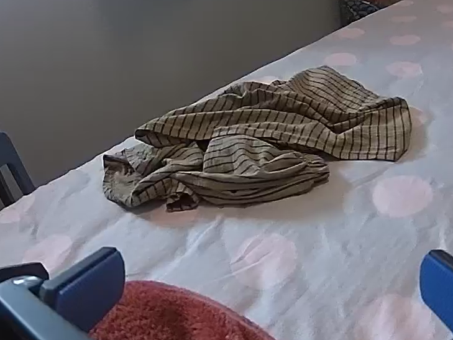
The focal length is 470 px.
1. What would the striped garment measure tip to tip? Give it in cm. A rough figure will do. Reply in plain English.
From one end to the other, the striped garment is roughly 44 cm.
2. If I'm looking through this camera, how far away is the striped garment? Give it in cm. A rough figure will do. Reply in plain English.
In this image, the depth of the striped garment is roughly 55 cm.
